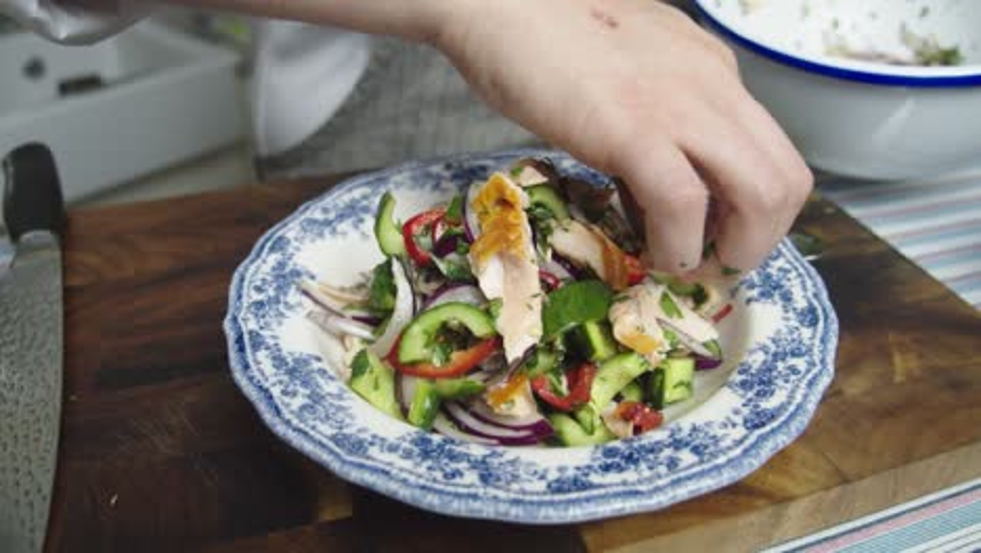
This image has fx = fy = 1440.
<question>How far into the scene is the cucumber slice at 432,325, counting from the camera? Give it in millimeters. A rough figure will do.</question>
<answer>632 millimeters.</answer>
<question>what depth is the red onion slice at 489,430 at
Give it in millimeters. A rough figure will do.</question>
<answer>622 millimeters.</answer>
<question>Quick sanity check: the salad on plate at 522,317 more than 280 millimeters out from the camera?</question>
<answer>Yes.</answer>
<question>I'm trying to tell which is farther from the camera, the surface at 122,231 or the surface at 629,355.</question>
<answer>The surface at 122,231.</answer>
